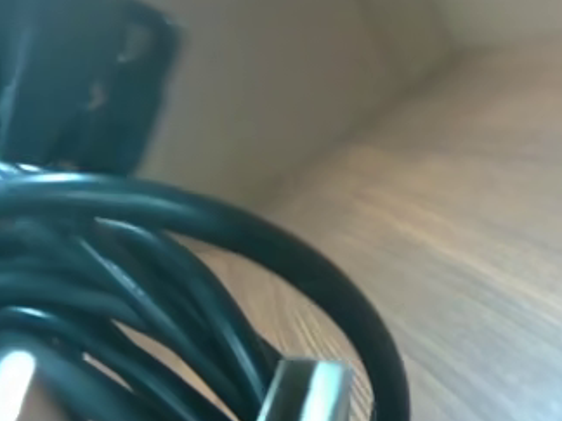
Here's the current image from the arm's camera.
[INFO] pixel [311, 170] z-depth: 899 millimeters
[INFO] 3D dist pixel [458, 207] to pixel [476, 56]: 439 millimeters
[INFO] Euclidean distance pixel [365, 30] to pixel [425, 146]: 329 millimeters
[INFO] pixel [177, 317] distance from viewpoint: 103 millimeters
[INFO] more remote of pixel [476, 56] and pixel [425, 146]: pixel [476, 56]
